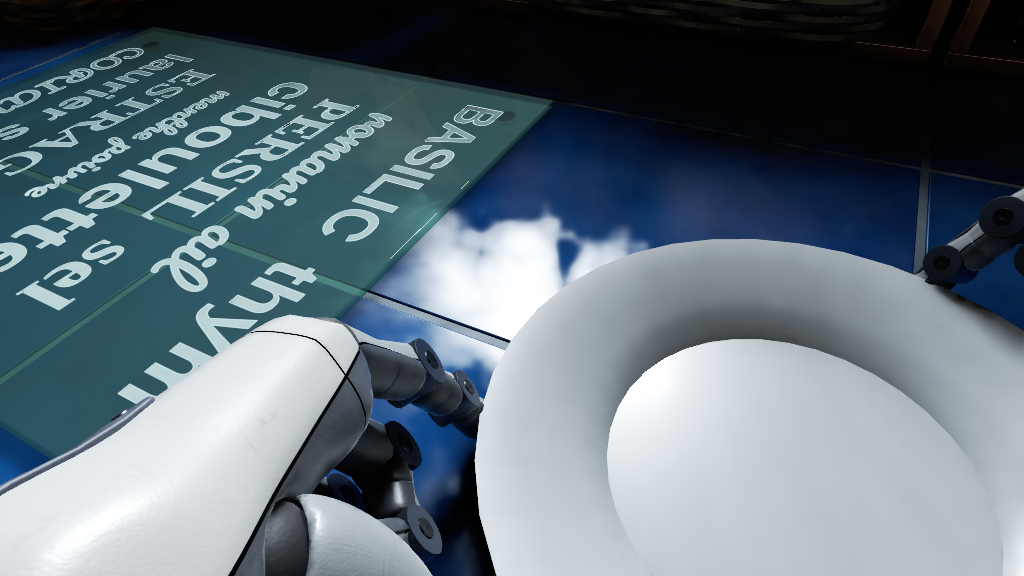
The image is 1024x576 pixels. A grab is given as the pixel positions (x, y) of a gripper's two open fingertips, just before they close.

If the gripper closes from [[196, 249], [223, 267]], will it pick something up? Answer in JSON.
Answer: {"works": false, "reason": "too_narrow"}

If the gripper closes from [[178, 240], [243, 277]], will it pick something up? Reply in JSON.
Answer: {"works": true}

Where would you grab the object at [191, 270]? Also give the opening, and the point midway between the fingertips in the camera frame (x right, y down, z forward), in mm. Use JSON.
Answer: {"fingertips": [[134, 295], [258, 246]], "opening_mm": 61, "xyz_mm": [-156, -9, 303]}

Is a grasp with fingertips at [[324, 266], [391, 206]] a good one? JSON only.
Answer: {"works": false, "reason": "blocked"}

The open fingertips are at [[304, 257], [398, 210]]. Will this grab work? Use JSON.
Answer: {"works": false, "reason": "blocked"}

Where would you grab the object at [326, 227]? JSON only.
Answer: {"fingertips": [[322, 222], [388, 240]]}

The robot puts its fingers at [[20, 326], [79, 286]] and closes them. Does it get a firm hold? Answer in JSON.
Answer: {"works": false, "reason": "blocked"}

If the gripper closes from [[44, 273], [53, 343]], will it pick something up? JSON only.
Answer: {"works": false, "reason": "blocked"}

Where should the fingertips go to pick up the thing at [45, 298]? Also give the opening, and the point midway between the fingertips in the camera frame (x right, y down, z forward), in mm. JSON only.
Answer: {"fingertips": [[11, 285], [96, 329]], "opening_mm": 69, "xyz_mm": [-219, 9, 288]}

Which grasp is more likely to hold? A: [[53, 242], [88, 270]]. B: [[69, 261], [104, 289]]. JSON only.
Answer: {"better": "B", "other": "finger_hits_object"}

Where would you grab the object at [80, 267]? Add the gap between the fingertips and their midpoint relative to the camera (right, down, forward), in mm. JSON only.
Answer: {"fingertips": [[72, 258], [109, 289]], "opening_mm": 41, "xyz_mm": [-212, -8, 306]}

